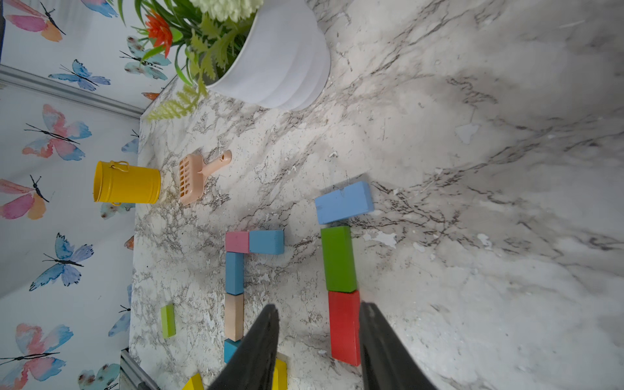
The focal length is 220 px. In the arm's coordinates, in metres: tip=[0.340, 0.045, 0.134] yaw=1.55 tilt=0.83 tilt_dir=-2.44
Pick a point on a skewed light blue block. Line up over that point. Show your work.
Skewed light blue block: pixel (235, 266)
Where the gripper would land: (399, 269)
Offset right in the image ~ -0.238 m
Offset up in the image ~ -0.023 m
Image right, in the arm's axes = (cos(yaw), sin(yaw)) = (cos(1.55), sin(1.55)) = (0.021, 1.000)
Image up, in the arm's axes = (-sin(yaw), cos(yaw)) = (-1.000, 0.021)
Move = offset right * image right + offset up * image up = -0.238 * (0.021, 1.000) + (-0.023) * (-1.000, 0.021) = (0.018, -0.238) m
New position = tip + move = (0.340, 0.045) + (0.018, -0.238) = (0.358, -0.193) m
Distance to move = sqrt(0.018**2 + (-0.238)**2) = 0.239 m
Lined up before the move (within 0.02 m)? 0.239 >= 0.02, so no
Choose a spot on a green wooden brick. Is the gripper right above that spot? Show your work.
Green wooden brick: pixel (341, 280)
Where the gripper would land: (399, 269)
Offset right in the image ~ -0.053 m
Offset up in the image ~ -0.015 m
Image right, in the arm's axes = (cos(yaw), sin(yaw)) = (cos(1.55), sin(1.55)) = (0.021, 1.000)
Image up, in the arm's axes = (-sin(yaw), cos(yaw)) = (-1.000, 0.021)
Move = offset right * image right + offset up * image up = -0.053 * (0.021, 1.000) + (-0.015) * (-1.000, 0.021) = (0.014, -0.053) m
New position = tip + move = (0.340, 0.045) + (0.014, -0.053) = (0.354, -0.008) m
Distance to move = sqrt(0.014**2 + (-0.053)**2) = 0.055 m
Lined up (within 0.02 m)? 0.055 >= 0.02, so no
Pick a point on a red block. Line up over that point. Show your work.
Red block: pixel (343, 301)
Where the gripper would land: (399, 269)
Offset right in the image ~ -0.051 m
Offset up in the image ~ -0.033 m
Image right, in the arm's axes = (cos(yaw), sin(yaw)) = (cos(1.55), sin(1.55)) = (0.021, 1.000)
Image up, in the arm's axes = (-sin(yaw), cos(yaw)) = (-1.000, 0.021)
Move = offset right * image right + offset up * image up = -0.051 * (0.021, 1.000) + (-0.033) * (-1.000, 0.021) = (0.032, -0.052) m
New position = tip + move = (0.340, 0.045) + (0.032, -0.052) = (0.372, -0.007) m
Distance to move = sqrt(0.032**2 + (-0.052)**2) = 0.061 m
Lined up before the move (within 0.02 m)? 0.061 >= 0.02, so no
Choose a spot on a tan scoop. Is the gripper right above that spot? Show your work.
Tan scoop: pixel (196, 171)
Where the gripper would land: (399, 269)
Offset right in the image ~ -0.375 m
Offset up in the image ~ 0.129 m
Image right, in the arm's axes = (cos(yaw), sin(yaw)) = (cos(1.55), sin(1.55)) = (0.021, 1.000)
Image up, in the arm's axes = (-sin(yaw), cos(yaw)) = (-1.000, 0.021)
Move = offset right * image right + offset up * image up = -0.375 * (0.021, 1.000) + 0.129 * (-1.000, 0.021) = (-0.137, -0.372) m
New position = tip + move = (0.340, 0.045) + (-0.137, -0.372) = (0.203, -0.327) m
Distance to move = sqrt((-0.137)**2 + (-0.372)**2) = 0.396 m
Lined up (within 0.02 m)? 0.396 >= 0.02, so no
